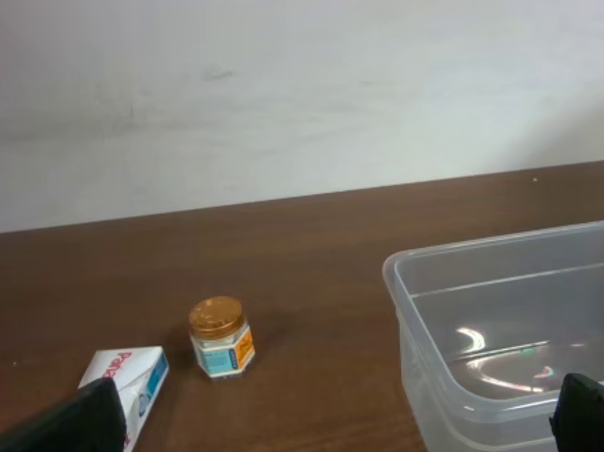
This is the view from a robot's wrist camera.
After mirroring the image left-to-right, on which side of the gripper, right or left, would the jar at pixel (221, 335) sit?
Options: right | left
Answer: right
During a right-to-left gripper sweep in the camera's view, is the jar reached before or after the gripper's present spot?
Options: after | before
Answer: after
